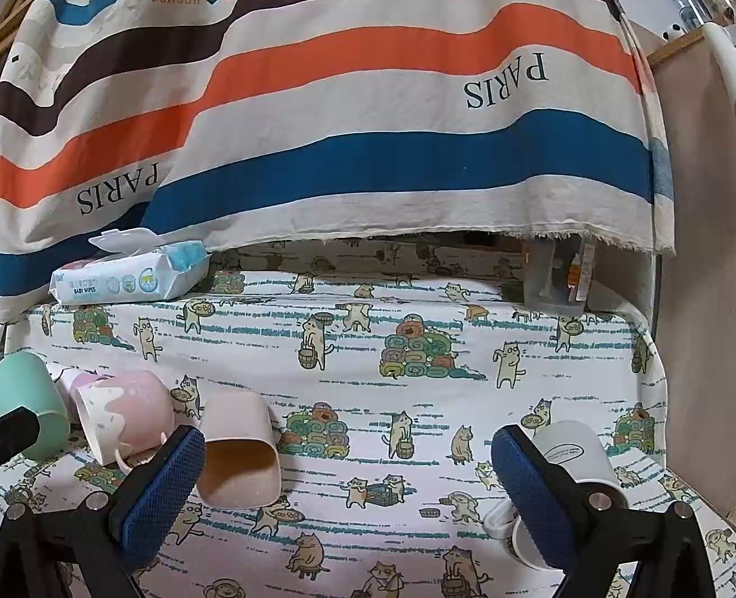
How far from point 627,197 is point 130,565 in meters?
0.397

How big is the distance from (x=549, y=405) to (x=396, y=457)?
0.179 m

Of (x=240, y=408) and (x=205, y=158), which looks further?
(x=205, y=158)

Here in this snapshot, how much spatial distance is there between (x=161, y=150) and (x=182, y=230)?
0.122m

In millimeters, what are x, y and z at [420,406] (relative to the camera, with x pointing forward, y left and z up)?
(337, -55, -110)

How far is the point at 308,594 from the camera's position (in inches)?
5.87

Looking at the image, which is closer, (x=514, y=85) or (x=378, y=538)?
(x=378, y=538)

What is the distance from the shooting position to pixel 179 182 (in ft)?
1.202

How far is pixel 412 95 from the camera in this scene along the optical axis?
324 mm

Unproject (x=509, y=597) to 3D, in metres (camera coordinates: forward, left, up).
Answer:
(0.140, -0.093, -0.183)

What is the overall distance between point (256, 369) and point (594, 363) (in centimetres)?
37.3

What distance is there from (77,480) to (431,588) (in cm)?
32.1

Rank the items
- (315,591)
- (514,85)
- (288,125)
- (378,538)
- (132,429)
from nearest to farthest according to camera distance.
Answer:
(315,591)
(378,538)
(132,429)
(514,85)
(288,125)

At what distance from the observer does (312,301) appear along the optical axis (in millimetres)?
346

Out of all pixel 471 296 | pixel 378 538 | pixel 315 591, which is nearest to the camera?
pixel 315 591

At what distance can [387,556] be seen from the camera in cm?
18.7

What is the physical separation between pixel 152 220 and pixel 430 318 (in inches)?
14.86

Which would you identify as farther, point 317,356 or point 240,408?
point 317,356

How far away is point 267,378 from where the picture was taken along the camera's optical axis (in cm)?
33.2

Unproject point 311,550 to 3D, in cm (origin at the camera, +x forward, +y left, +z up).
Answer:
(19.0, 3.8, -17.3)

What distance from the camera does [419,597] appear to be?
0.148 m

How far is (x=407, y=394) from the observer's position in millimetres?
335

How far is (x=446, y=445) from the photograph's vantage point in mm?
327
